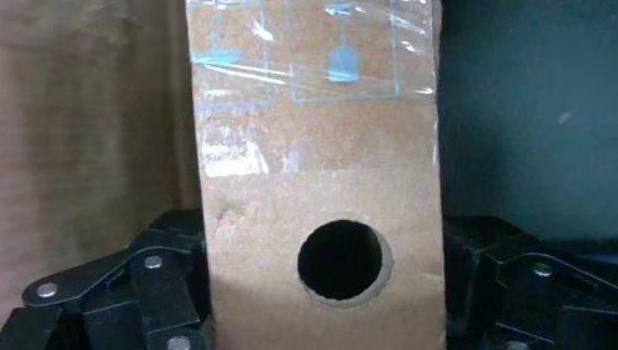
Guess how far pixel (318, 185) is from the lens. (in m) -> about 0.127 meters
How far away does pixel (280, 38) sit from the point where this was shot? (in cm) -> about 12.4 centimeters
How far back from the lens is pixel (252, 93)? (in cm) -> about 12.5 centimeters
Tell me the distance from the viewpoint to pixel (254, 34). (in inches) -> about 4.9 inches
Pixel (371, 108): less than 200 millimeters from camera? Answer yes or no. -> yes
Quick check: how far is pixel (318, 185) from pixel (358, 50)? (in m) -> about 0.032 meters
